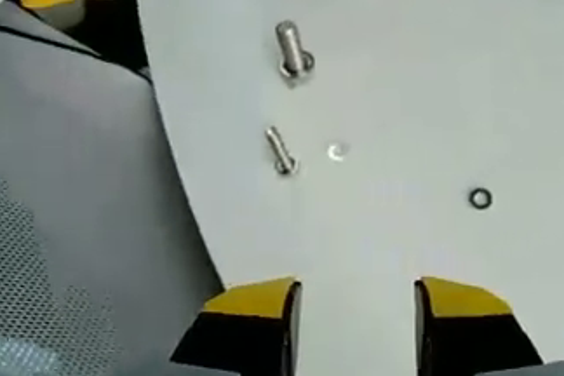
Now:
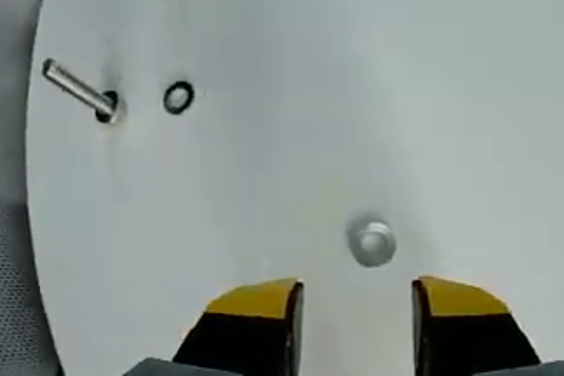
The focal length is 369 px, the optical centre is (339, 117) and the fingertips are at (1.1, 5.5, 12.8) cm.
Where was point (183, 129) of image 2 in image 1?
[347, 170]
